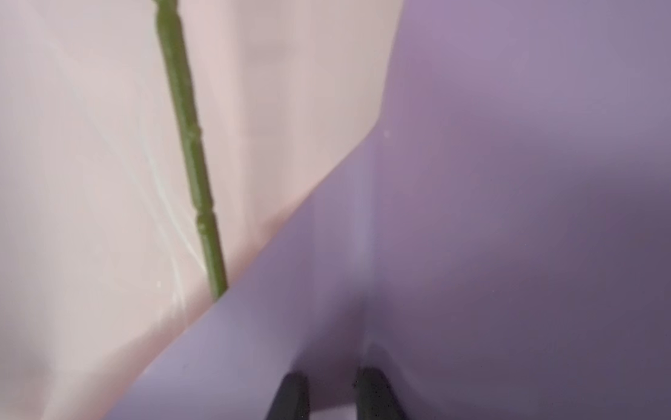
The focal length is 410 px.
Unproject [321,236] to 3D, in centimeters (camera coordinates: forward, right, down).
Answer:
(8.4, -0.3, 0.4)

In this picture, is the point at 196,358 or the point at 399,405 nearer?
the point at 399,405

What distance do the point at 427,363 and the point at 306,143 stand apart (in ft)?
0.154

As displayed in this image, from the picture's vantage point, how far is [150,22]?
0.084m

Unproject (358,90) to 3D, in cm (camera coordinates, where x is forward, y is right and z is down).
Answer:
(7.1, 0.4, -2.0)

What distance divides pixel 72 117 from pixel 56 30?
0.81 inches

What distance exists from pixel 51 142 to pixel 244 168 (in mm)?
61

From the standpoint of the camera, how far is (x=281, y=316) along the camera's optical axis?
0.097 meters

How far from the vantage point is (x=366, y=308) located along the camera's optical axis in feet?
0.282

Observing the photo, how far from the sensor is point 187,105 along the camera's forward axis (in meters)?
0.090

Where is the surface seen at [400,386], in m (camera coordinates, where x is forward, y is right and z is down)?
(0.089, 0.013, 0.033)

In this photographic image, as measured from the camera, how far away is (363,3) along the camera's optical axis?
0.216 ft

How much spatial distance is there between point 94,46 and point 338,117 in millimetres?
64

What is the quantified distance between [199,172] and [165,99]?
18 mm

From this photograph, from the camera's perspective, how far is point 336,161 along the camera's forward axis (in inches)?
3.03

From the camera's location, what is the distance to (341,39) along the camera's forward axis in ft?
0.229

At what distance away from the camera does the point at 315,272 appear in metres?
0.088

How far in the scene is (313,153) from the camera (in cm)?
8.0

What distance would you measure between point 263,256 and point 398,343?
3.4 centimetres

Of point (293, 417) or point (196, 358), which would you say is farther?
point (196, 358)
